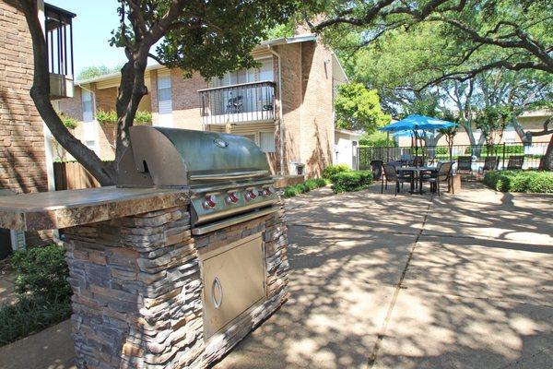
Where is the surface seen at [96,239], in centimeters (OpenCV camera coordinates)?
(-121, 37, 240)

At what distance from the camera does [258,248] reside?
10.8ft

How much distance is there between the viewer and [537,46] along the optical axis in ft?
41.0

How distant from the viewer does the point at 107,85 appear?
19.7m

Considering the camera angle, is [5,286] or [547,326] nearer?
[547,326]

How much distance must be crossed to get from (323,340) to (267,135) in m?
14.0

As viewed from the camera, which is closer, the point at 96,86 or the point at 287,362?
the point at 287,362

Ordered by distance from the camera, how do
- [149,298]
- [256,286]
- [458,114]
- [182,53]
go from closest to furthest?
[149,298] < [256,286] < [182,53] < [458,114]

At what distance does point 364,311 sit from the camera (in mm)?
3438

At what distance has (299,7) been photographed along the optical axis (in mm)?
5773

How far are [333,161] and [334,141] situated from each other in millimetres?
1078

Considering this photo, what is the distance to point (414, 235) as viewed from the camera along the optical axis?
6129mm

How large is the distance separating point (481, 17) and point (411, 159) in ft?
21.4

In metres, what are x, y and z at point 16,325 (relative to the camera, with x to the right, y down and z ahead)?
(-2.46, 1.33, 3.39)

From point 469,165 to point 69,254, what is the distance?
15.9 meters

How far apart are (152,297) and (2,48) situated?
234 inches

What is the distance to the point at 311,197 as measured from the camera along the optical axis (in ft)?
38.4

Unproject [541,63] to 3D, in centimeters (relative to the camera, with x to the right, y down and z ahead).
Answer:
(1010, -462, 1370)

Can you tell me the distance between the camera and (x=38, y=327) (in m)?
3.46

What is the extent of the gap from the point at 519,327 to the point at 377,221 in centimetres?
431

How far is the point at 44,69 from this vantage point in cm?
404

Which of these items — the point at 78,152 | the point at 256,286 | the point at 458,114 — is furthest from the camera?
the point at 458,114
